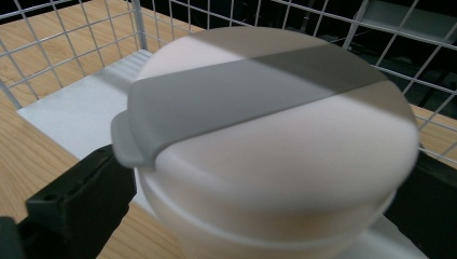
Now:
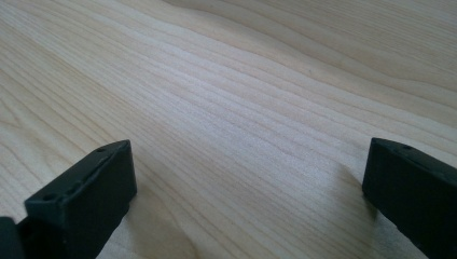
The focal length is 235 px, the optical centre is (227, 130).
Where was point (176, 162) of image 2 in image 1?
out of view
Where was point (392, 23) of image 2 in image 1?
out of view
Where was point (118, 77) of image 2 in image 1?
out of view
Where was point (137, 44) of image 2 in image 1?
out of view
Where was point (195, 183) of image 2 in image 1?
out of view
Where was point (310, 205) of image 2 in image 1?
out of view
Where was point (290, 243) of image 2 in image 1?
out of view
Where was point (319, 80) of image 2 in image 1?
out of view
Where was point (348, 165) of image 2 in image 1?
out of view
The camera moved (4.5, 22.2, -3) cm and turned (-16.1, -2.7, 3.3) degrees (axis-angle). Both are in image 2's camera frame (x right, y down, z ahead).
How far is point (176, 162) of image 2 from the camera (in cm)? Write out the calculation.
In image 1: out of view, so can't triangulate
Estimated depth: about 10.1 cm
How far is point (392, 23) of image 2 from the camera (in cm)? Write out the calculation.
In image 1: out of view, so can't triangulate
Estimated depth: about 14.2 cm
